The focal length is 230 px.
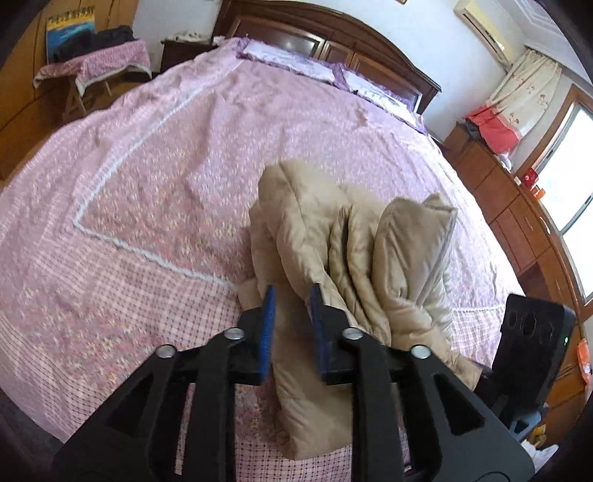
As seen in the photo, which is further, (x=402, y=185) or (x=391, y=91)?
(x=391, y=91)

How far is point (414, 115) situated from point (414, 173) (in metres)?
1.341

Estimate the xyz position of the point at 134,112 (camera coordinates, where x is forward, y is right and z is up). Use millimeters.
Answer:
(360, -362, 287)

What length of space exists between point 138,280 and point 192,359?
177mm

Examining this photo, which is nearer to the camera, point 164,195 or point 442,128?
point 164,195

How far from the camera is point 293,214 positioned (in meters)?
0.154

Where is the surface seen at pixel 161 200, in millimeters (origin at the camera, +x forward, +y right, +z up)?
(266, -178, 52)

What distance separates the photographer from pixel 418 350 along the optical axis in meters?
0.064

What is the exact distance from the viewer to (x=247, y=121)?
48.1 centimetres

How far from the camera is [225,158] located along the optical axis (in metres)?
0.362

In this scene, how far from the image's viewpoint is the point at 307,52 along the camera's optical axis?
131.9 cm

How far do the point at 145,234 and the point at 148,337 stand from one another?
0.407 ft

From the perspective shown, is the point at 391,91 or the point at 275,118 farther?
the point at 391,91

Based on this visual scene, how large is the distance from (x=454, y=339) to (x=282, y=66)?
4.849 ft

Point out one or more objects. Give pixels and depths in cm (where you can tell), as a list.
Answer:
- pink bed (148, 167): 29.0 cm
- padded beige jacket (334, 237)

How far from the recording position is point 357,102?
41.97 inches

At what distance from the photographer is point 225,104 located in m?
0.518

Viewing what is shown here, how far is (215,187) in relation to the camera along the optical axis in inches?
12.31
